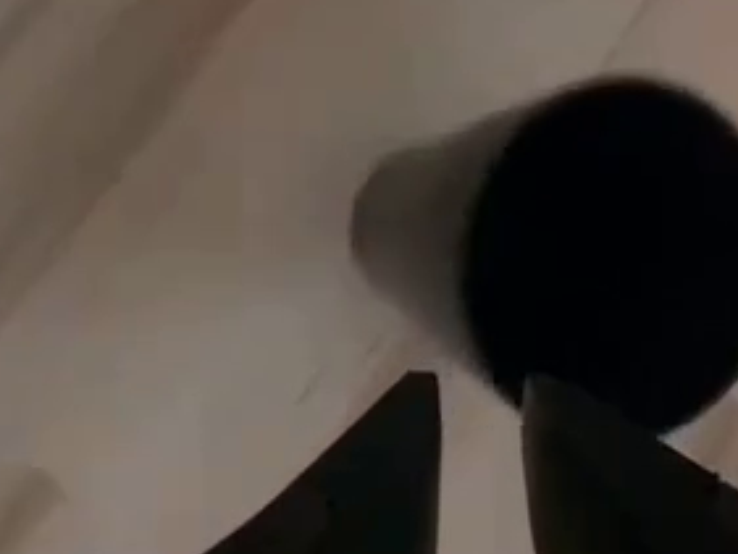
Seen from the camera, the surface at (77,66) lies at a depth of 26.5 cm.
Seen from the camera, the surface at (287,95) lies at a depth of 28.1 cm.
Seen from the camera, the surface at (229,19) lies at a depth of 27.4 cm.
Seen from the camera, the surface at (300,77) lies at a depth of 28.1 cm.
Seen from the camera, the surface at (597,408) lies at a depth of 9.2 cm.
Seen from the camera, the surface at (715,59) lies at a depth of 31.6 cm.
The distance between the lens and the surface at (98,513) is 27.9 cm.
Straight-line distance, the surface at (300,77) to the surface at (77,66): 6.9 cm.
